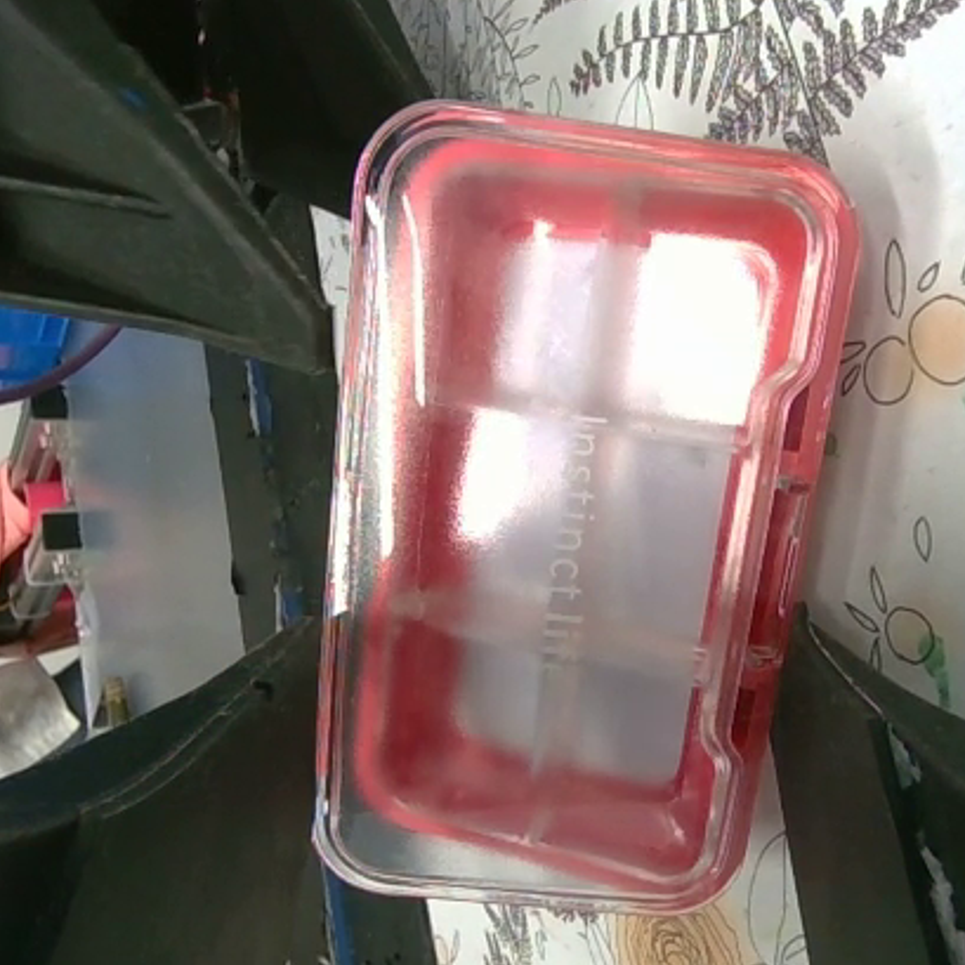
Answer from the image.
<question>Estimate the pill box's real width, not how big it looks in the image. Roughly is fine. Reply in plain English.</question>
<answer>The estimated width of the pill box is 6 cm.</answer>
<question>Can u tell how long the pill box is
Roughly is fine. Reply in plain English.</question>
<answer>The actual length of the pill box is close to 11 cm.</answer>
